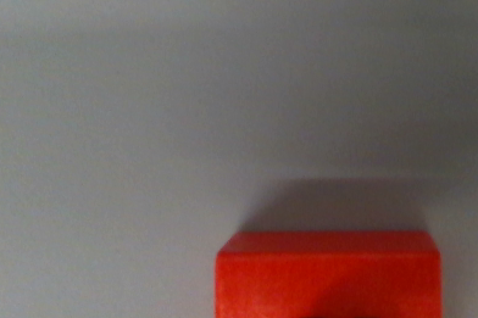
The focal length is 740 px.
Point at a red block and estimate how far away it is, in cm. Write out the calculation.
Location: (277, 278)
Endpoints: (216, 303), (440, 303)
Size in pixels = 440 − 216 = 224 px
True size ≈ 4.3 cm
Depth = focal length × true size / size in pixels = 740 × 4.3 / 224 = 14.2 cm
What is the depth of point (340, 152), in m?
0.164
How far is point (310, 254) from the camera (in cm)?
14.5
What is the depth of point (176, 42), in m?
0.164
